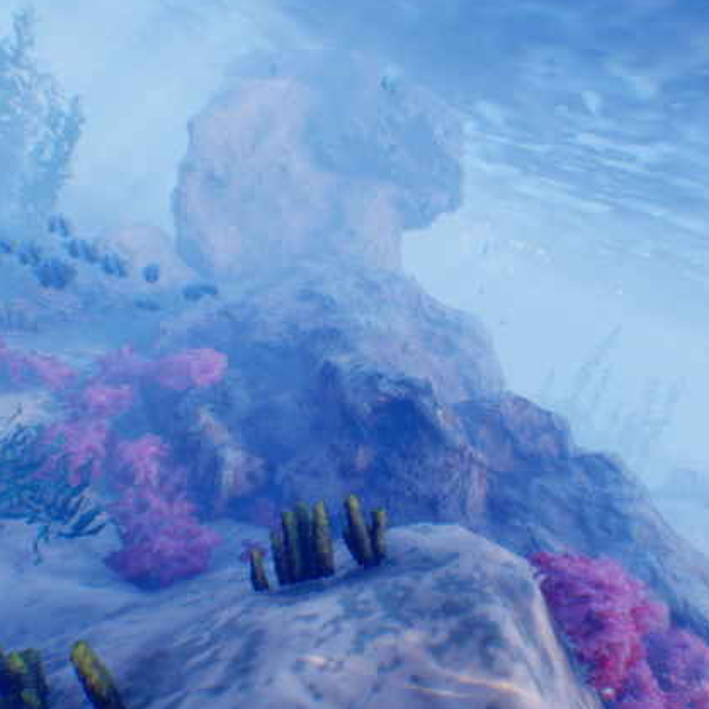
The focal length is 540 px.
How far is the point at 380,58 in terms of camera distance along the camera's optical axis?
2079 cm

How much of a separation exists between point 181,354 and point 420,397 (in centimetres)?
497

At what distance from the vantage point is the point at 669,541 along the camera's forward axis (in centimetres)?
828

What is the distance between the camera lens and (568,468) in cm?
1001

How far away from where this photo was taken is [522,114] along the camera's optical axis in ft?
63.2

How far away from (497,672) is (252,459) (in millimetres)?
6659

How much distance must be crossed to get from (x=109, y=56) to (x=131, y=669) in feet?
194

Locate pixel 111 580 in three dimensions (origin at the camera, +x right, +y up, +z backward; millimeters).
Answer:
(-3155, -2977, -7550)

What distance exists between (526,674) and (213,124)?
2056cm

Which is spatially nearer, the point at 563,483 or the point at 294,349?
the point at 563,483

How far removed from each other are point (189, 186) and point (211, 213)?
1151 millimetres

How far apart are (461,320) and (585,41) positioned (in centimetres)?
834

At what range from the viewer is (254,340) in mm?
13866

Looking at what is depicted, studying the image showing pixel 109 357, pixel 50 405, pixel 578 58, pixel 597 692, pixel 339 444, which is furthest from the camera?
pixel 578 58

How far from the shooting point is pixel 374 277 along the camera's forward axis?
17125 mm

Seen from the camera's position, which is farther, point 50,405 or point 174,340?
point 174,340

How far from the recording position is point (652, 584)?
7.15 m

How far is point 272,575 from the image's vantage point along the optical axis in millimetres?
5665

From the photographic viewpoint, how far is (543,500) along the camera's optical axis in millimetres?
9228

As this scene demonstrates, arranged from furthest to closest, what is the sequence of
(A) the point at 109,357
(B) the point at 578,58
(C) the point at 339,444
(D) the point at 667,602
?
1. (B) the point at 578,58
2. (A) the point at 109,357
3. (C) the point at 339,444
4. (D) the point at 667,602

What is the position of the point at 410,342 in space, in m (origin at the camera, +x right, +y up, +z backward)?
(1.40, 0.29, -12.96)

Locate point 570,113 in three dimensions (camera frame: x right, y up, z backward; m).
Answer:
(7.18, 7.98, -17.27)

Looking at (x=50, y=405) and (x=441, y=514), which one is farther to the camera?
(x=50, y=405)
